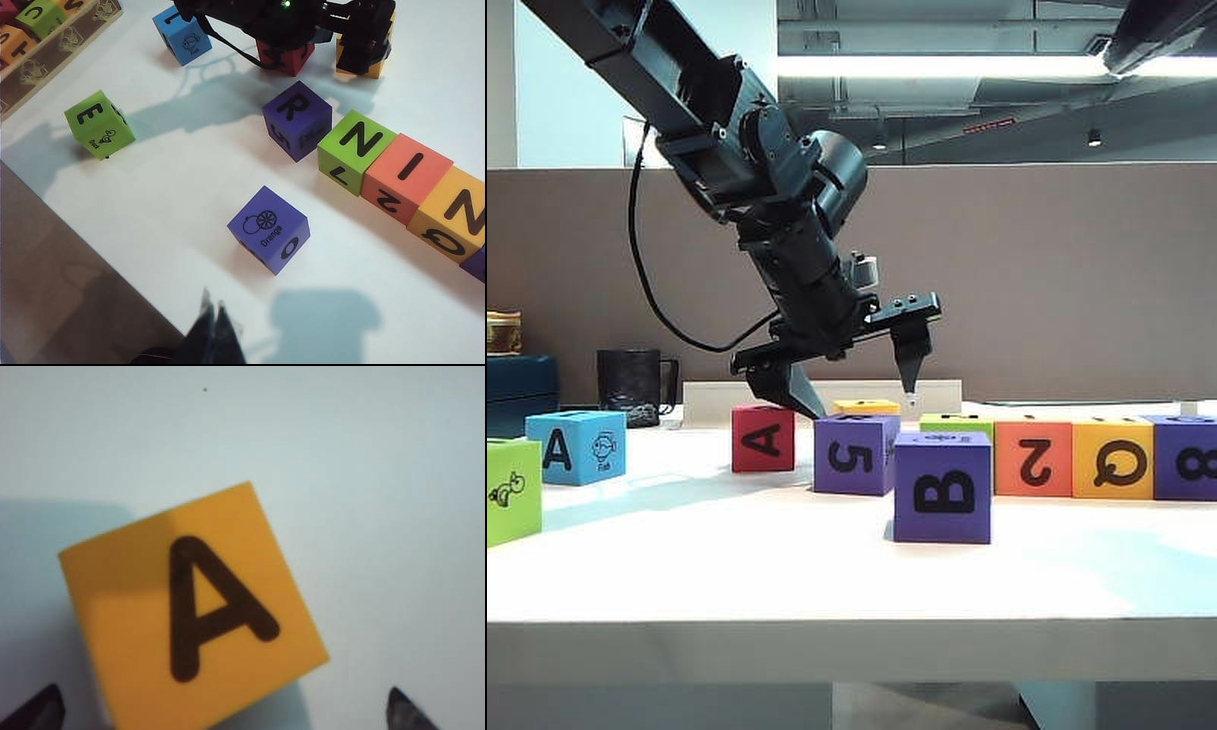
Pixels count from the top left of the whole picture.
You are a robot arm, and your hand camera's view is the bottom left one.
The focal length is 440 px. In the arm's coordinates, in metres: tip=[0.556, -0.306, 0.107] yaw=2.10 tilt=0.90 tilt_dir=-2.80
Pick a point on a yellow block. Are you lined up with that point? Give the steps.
Yellow block: pixel (194, 616)
Where the gripper would land if it went straight down: (221, 703)
Error right in the picture ≈ -0.008 m
Error up in the picture ≈ 0.018 m
Picture right, in the arm's axes = (cos(yaw), sin(yaw)) = (cos(2.10), sin(2.10)) = (-0.505, 0.863)
Picture up, in the arm's axes = (-sin(yaw), cos(yaw)) = (-0.863, -0.505)
Move = error right · picture right + error up · picture up = -0.008 · (-0.505, 0.863) + 0.018 · (-0.863, -0.505) = (-0.011, -0.016) m
New position = tip + move = (0.556, -0.306) + (-0.011, -0.016) = (0.545, -0.322) m
Distance to move = √((-0.011)² + (-0.016)²) = 0.019 m
Lined up (within 0.02 m)? 0.019 < 0.02, so yes
